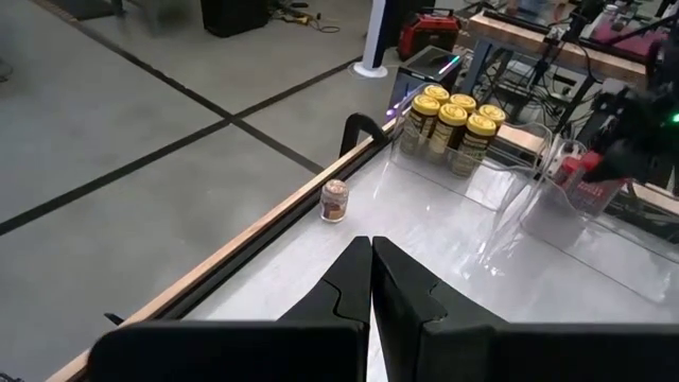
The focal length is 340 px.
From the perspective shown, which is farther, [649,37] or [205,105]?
[205,105]

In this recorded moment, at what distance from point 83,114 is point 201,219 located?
118.1 cm

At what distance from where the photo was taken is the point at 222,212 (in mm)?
1634

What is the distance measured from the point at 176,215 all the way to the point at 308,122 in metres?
1.076

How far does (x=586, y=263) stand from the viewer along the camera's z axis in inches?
20.91

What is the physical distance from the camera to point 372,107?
101.03 inches

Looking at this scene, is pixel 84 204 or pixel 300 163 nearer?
pixel 84 204

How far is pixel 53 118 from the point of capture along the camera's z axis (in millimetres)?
1979

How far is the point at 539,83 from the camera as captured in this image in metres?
2.654

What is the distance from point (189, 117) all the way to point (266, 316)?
2.074m

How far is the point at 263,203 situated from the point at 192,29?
2418 millimetres

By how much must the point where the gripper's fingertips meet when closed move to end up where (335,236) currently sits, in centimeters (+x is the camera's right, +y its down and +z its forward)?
(-1.9, 4.4, 40.2)

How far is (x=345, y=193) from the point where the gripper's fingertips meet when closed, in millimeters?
394

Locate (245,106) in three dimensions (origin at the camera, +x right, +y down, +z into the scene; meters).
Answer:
(-0.659, -0.598, 2.355)

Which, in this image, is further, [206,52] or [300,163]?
[206,52]

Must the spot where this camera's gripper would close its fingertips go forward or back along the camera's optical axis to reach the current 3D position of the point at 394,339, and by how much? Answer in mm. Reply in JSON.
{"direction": "back", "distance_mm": 33}

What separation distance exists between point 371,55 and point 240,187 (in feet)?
6.121

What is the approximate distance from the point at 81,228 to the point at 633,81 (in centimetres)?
234.4

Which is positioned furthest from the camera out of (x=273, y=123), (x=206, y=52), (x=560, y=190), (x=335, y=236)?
(x=206, y=52)

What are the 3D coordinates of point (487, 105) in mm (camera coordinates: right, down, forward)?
(270, -163, 633)

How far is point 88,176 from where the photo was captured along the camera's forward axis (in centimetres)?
169.1

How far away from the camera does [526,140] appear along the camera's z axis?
0.752m

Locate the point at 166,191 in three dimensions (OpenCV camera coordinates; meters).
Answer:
(-0.864, -0.011, 1.684)

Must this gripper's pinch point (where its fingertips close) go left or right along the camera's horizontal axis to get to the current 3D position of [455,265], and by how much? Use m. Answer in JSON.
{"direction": "right", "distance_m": 0.156}

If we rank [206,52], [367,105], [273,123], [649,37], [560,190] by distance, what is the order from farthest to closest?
[206,52] > [367,105] > [273,123] > [649,37] > [560,190]

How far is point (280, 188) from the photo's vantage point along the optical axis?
1810 mm

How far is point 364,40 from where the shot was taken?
11.722ft
